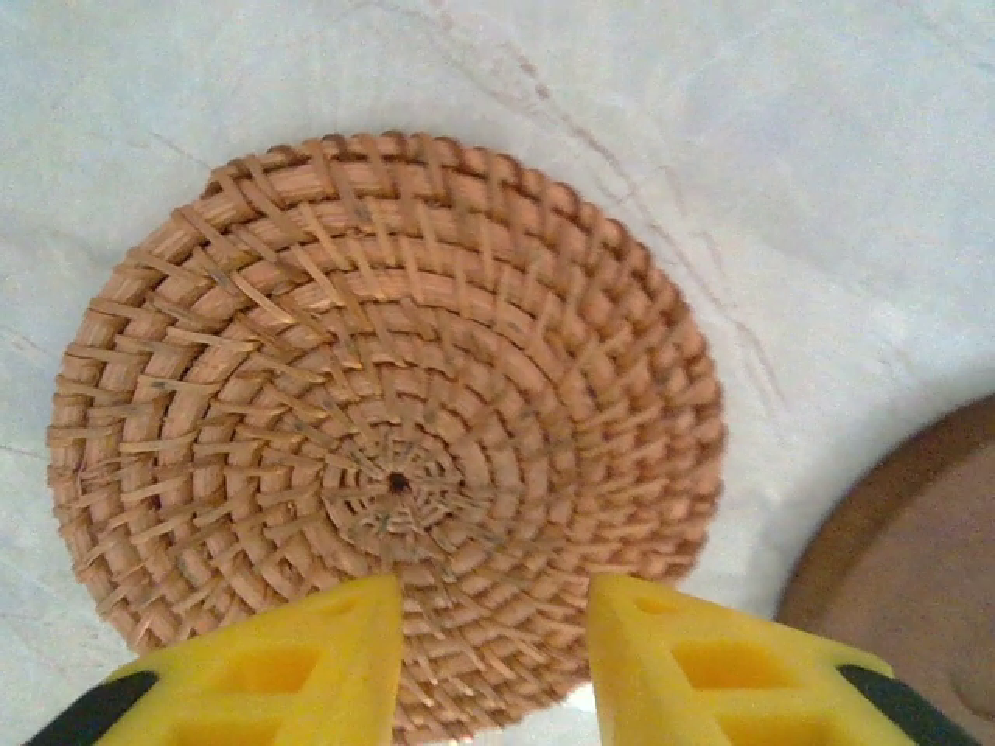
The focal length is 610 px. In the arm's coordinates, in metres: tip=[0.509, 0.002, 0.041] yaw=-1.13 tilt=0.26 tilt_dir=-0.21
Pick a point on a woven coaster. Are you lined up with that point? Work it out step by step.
Woven coaster: pixel (389, 435)
Spot straight below the gripper: (479, 555)
Offset right in the picture: about -0.014 m
Offset up in the picture: about 0.023 m
Picture right, in the arm's axes = (cos(yaw), sin(yaw)) = (cos(-1.13), sin(-1.13)) = (0.427, -0.904)
Picture up, in the arm's axes = (-sin(yaw), cos(yaw)) = (0.904, 0.427)
Move = offset right * picture right + offset up * picture up = -0.014 * (0.427, -0.904) + 0.023 * (0.904, 0.427) = (0.015, 0.022) m
Goal = tip + move = (0.509, 0.002) + (0.015, 0.022) = (0.524, 0.024) m
Distance to move = sqrt(0.015^2 + 0.022^2) = 0.027 m
Lined up (within 0.02 m)? 0.027 >= 0.02, so no
